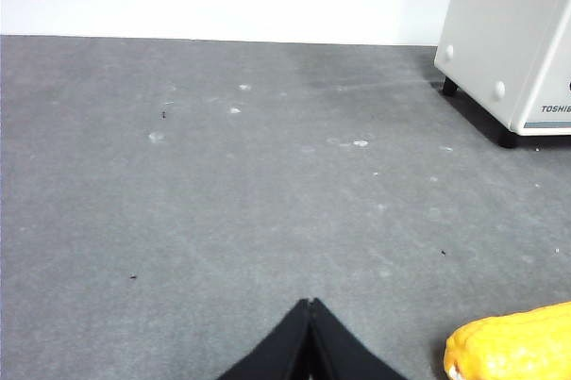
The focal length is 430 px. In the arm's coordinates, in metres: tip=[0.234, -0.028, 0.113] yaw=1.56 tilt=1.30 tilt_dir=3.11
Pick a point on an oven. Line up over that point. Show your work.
Oven: at (514, 66)
Going straight down, the gripper lands: below the image
Offset right in the image ≈ 0.202 m
Offset up in the image ≈ 0.353 m
Image right, in the arm's axes = (cos(yaw), sin(yaw)) = (cos(1.56), sin(1.56)) = (0.011, 1.000)
Image up, in the arm's axes = (-sin(yaw), cos(yaw)) = (-1.000, 0.011)
Move = offset right × image right + offset up × image up = 0.202 × (0.011, 1.000) + 0.353 × (-1.000, 0.011) = (-0.351, 0.206) m
Target = tip + move = (0.234, -0.028) + (-0.351, 0.206) = (-0.117, 0.178) m
Distance to move = √((-0.351)² + 0.206²) = 0.407 m
Lined up before the move (within 0.02 m)? 0.407 ≥ 0.02, so no
